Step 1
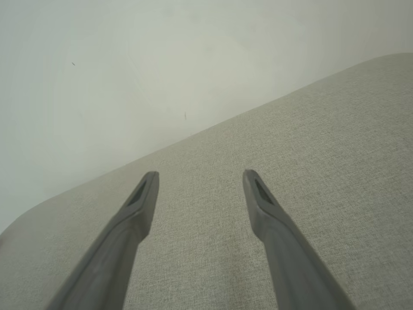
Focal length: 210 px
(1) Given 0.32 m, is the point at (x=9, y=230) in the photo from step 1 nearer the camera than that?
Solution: nope
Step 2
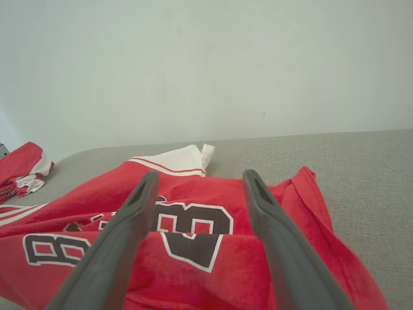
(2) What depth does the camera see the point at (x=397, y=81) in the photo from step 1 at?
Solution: about 0.283 m
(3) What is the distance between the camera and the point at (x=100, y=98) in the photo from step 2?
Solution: about 0.722 m
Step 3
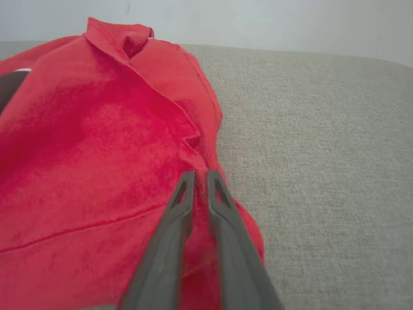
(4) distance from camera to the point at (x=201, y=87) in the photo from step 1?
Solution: about 0.555 m
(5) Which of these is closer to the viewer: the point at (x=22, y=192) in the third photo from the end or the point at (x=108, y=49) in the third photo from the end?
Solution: the point at (x=108, y=49) in the third photo from the end
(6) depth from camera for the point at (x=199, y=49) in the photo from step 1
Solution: about 0.514 m
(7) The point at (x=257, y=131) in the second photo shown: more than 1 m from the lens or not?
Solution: nope
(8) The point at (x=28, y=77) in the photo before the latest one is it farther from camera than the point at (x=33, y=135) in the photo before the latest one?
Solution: nope
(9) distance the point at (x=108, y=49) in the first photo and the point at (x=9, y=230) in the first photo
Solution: about 0.516 m
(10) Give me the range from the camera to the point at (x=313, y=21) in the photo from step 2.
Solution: about 0.446 m
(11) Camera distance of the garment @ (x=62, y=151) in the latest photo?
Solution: about 0.132 m
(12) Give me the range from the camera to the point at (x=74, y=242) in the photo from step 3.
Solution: about 0.100 m
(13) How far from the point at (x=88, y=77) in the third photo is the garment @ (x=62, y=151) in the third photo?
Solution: about 0.056 m
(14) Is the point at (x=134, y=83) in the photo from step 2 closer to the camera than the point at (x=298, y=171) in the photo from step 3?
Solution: nope
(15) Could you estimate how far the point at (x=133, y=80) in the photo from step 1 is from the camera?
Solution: about 0.551 m
